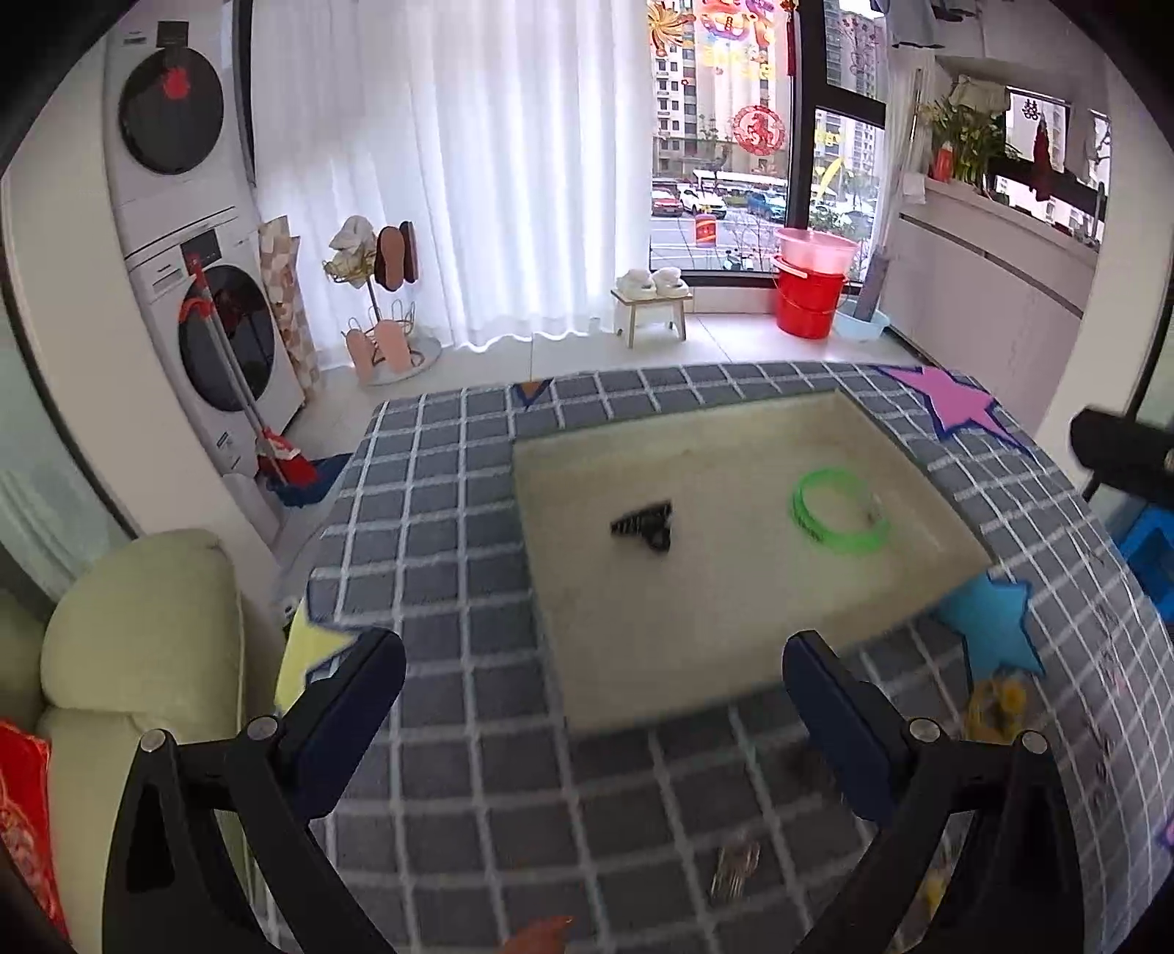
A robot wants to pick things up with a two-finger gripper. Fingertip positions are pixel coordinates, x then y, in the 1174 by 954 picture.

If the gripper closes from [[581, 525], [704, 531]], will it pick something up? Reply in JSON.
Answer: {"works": true}

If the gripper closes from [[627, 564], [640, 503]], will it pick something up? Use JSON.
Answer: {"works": true}

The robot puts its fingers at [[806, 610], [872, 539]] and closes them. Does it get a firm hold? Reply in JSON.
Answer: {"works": false, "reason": "finger_hits_object"}

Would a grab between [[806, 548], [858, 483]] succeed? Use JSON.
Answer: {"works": true}

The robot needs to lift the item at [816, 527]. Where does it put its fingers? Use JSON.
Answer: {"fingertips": [[787, 489], [894, 545]]}

